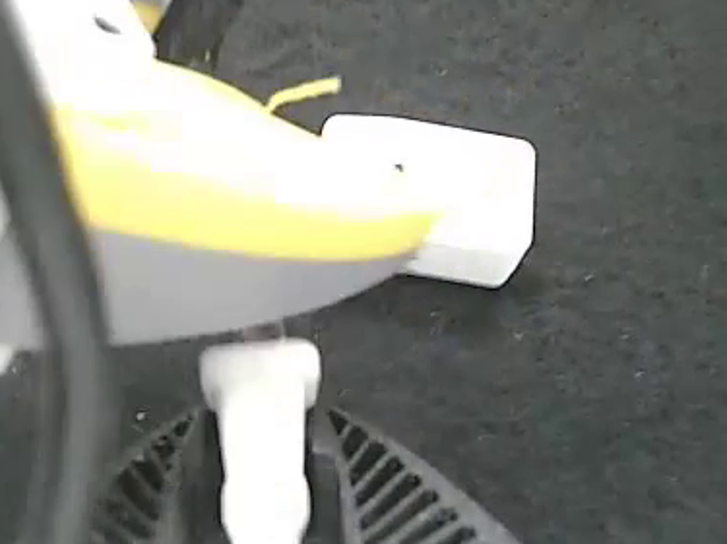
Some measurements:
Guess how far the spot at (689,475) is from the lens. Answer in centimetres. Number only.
20.2
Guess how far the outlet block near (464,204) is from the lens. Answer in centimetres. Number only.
19.5
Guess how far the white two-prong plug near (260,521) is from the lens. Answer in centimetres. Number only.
11.3
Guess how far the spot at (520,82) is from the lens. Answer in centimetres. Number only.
24.2
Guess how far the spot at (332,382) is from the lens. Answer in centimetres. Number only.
19.7
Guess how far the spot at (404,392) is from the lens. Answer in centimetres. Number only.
19.9
